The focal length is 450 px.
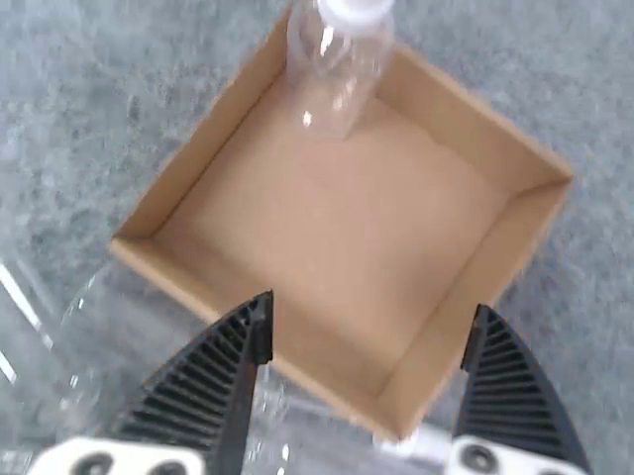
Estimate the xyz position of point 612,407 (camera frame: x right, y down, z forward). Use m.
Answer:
(0.175, 0.103, 0.272)

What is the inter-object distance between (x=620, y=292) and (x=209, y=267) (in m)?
0.252

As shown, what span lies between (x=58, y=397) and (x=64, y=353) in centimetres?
2.2

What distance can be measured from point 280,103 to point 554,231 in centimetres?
18.9

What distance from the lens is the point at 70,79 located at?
0.869 ft

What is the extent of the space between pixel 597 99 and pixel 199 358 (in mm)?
310

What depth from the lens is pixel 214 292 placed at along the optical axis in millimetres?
253

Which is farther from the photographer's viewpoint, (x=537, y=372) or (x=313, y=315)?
(x=313, y=315)

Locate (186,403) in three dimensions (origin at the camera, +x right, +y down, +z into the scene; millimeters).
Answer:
(-28, 34, 91)

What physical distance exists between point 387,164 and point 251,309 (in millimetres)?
184

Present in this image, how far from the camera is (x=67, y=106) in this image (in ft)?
0.860

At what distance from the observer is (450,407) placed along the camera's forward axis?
0.886 ft

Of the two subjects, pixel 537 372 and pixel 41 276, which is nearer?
pixel 537 372

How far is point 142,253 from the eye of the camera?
219 millimetres

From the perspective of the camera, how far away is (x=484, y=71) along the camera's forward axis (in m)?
0.293

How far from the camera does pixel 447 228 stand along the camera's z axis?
278 mm

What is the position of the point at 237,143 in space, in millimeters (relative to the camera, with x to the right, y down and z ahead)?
(-54, -58, 272)

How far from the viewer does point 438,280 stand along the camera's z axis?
274 mm

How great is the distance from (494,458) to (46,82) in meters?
0.299

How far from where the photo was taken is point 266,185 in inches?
10.68
